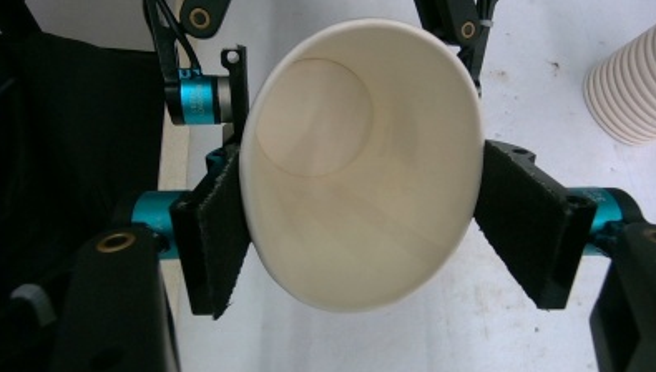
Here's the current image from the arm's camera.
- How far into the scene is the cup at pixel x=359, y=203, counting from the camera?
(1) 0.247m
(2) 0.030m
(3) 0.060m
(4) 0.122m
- (4) 0.122m
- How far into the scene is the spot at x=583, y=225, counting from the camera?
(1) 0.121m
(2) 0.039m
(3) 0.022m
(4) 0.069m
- (4) 0.069m
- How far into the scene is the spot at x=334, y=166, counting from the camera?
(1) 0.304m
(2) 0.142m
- (2) 0.142m
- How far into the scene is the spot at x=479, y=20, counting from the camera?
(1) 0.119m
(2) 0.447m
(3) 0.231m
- (1) 0.119m
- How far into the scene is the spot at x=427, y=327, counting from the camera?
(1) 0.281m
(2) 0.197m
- (2) 0.197m
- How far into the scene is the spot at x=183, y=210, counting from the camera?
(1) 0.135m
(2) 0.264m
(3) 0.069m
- (3) 0.069m
